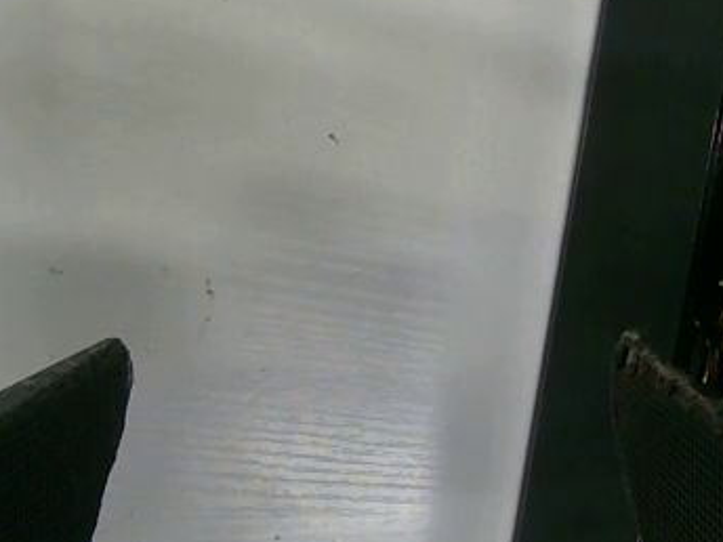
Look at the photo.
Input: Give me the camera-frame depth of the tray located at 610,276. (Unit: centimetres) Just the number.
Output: 22.3
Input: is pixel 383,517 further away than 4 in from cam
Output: Yes.
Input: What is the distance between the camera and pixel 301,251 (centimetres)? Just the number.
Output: 21.2
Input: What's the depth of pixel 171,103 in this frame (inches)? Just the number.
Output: 7.5
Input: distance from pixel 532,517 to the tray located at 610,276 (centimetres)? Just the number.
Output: 8.1
